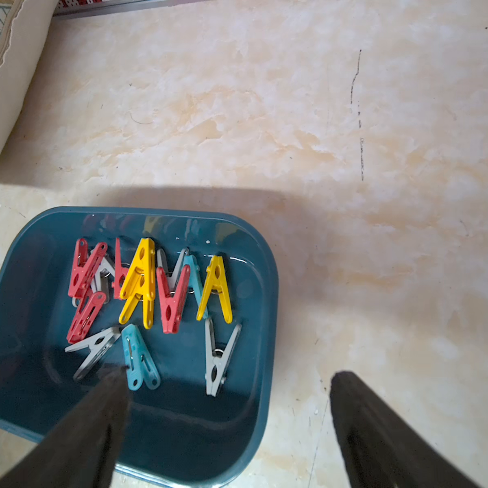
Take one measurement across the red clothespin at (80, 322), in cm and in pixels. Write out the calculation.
Actual size ≈ 5.5 cm
Edge pixels: (70, 343), (97, 291)
Apparent size = √((97 - 70)² + (343 - 291)²) = 59 px
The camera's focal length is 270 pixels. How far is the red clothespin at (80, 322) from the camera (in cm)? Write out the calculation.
Distance from the camera = focal length × actual size / apparent size = 270 × 5.5 / 59 = 25.2 cm
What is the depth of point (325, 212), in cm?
25.3
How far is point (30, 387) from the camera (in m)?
0.246
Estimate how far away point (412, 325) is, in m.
0.211
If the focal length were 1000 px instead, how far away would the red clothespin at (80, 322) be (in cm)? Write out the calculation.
Distance from the camera = focal length × actual size / apparent size = 1000 × 5.5 / 59 = 93.2 cm
